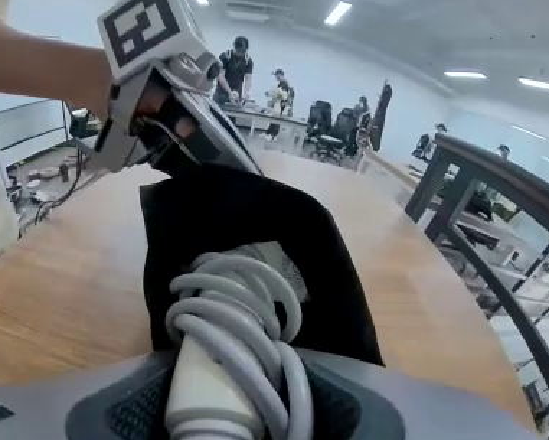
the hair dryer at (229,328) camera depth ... 0.087m
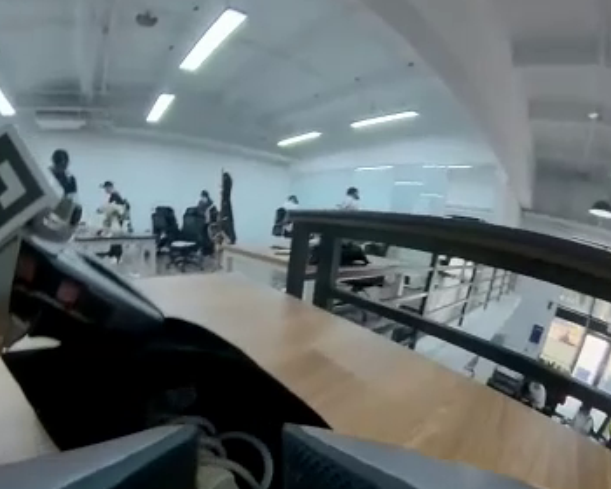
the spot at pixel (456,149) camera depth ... 4.587m
